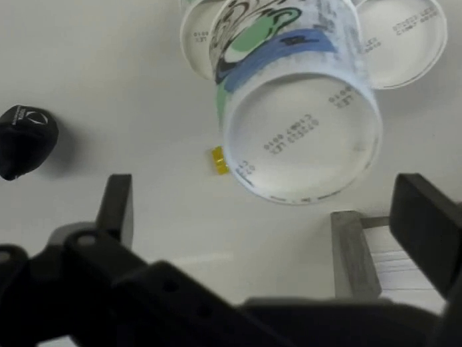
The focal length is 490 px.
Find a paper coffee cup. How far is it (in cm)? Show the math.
Pixel: (298, 112)
Opposite edges: (217, 99), (366, 77)
Size in the image = sqrt((366 - 217)**2 + (99 - 77)**2) = 151 px
Physical size ~ 5.8 cm
Depth = focal length * physical size / size in the image = 490 * 5.8 / 151 = 18.8 cm
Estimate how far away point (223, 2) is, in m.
0.278
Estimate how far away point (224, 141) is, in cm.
19.5
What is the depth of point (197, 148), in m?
0.460
